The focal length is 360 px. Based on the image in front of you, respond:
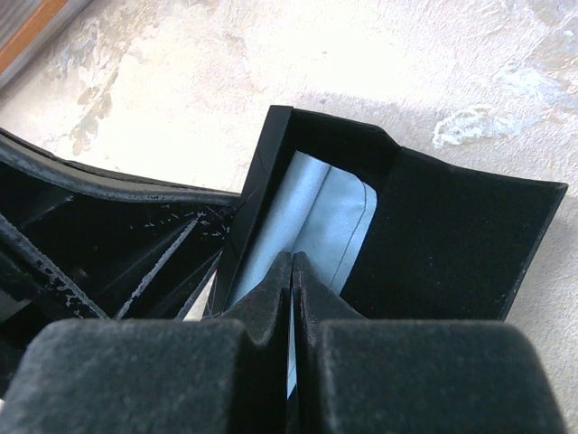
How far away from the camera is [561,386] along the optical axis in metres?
0.109

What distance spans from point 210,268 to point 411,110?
10.3 cm

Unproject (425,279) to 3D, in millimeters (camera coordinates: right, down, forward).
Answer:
(45, 20, 121)

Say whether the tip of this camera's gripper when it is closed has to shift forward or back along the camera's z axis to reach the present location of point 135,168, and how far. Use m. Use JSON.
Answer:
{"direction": "forward", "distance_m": 0.079}

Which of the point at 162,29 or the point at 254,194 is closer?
the point at 254,194

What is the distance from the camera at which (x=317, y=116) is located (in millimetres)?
129

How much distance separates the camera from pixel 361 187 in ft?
0.460

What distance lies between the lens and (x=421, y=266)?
0.123 m

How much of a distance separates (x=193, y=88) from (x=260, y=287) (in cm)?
14.8

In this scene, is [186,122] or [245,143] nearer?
[245,143]

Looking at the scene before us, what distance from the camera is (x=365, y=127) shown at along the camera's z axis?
0.424 ft

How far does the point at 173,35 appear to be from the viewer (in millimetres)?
217

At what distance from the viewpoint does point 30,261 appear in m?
0.087

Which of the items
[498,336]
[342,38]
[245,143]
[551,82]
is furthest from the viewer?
[245,143]

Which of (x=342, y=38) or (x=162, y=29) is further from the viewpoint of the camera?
(x=162, y=29)

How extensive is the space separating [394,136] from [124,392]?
0.133 m

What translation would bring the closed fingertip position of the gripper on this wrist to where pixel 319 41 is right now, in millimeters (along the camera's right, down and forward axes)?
(12, -99, 13)

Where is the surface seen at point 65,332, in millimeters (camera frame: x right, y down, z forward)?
(-22, 11, 34)

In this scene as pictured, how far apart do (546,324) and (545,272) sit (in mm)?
16

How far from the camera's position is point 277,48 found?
6.87 inches

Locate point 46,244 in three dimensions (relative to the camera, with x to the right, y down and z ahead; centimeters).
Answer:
(-6.7, 0.6, 9.5)

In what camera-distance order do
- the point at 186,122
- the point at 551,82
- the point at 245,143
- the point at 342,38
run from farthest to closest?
the point at 186,122 → the point at 245,143 → the point at 342,38 → the point at 551,82

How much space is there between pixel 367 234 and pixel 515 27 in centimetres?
8.8

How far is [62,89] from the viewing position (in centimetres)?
28.6

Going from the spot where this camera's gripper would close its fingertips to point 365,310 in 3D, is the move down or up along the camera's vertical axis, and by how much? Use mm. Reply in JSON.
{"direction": "down", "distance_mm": 18}

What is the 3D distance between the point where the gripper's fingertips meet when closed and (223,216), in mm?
34

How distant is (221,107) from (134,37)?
0.105m
